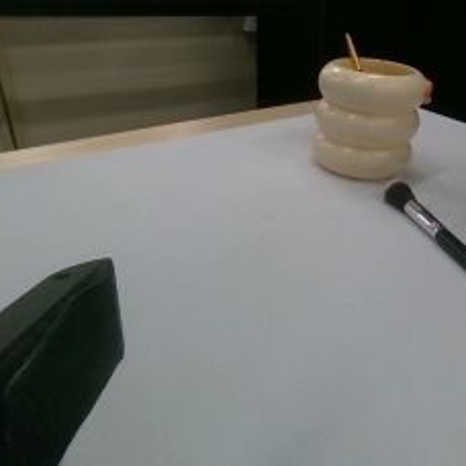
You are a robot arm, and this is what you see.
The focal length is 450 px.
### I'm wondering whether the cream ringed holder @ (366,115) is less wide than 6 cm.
No.

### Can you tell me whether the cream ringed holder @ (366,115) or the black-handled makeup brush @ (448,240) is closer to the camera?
black-handled makeup brush

